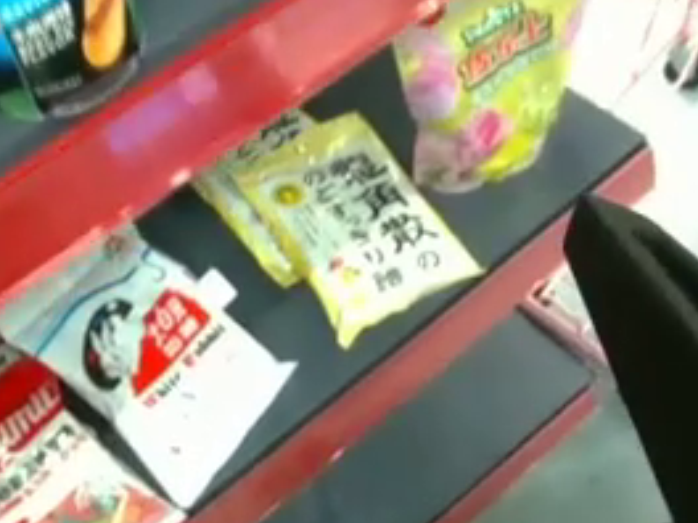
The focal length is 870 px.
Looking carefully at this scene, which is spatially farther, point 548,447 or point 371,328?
point 548,447

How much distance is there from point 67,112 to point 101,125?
12 millimetres

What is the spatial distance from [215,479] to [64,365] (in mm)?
141

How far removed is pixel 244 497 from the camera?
0.642 meters

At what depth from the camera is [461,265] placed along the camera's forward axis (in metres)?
0.725

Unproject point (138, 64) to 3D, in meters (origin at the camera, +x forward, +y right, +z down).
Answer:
(0.291, -0.072, -0.068)

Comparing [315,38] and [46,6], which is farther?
[315,38]

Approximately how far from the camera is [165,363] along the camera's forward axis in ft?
2.107

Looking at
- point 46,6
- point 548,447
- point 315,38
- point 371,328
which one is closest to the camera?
point 46,6

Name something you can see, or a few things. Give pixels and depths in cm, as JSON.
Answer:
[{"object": "shelf", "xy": [202, 85], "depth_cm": 29.9}]

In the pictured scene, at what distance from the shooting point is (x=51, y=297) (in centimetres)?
65.0

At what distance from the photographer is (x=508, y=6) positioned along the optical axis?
674 mm

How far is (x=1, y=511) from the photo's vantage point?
1.912 feet

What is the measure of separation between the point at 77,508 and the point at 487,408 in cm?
61.7

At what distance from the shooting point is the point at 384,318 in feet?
2.289

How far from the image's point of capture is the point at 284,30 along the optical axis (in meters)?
0.312

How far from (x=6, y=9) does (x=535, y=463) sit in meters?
1.024

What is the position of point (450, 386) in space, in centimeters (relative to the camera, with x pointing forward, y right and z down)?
(111.1, 11.8, 15.6)
